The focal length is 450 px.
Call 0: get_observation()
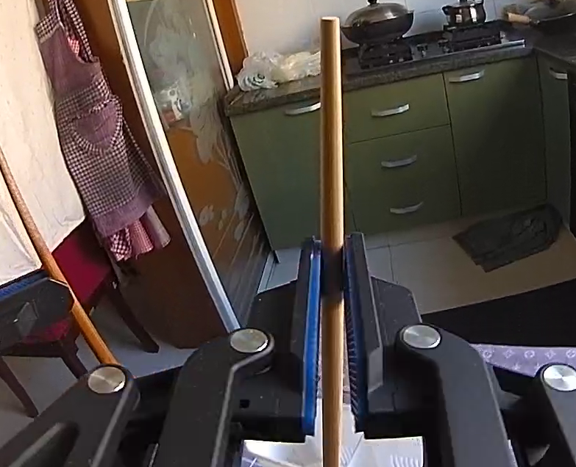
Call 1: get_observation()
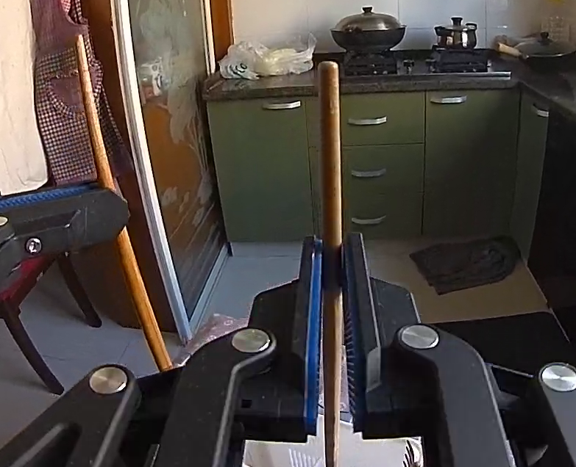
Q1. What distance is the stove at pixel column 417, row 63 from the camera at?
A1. The camera is 1.77 m from the stove at pixel column 417, row 63.

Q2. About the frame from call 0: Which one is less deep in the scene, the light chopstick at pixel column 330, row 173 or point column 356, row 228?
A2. The light chopstick at pixel column 330, row 173, by the look of it.

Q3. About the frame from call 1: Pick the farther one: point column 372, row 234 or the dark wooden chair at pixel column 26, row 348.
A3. Point column 372, row 234 is more distant.

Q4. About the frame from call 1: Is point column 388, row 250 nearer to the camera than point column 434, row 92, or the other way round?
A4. Point column 434, row 92 is nearer.

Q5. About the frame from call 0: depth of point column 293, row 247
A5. 2.10 m from the camera.

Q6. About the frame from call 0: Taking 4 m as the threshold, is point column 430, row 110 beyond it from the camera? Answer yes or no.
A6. no

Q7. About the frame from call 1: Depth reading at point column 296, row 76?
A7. Roughly 1.81 m.

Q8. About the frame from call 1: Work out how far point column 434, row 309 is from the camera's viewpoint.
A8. That's 1.67 m.

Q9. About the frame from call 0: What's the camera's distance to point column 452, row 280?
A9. Looks like 1.71 m.

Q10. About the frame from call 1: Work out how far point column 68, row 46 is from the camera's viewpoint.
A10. Around 1.09 m.

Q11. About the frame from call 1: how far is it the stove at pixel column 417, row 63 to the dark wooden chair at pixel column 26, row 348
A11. Around 1.87 m.

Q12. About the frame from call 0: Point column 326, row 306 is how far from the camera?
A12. Approximately 0.12 m.

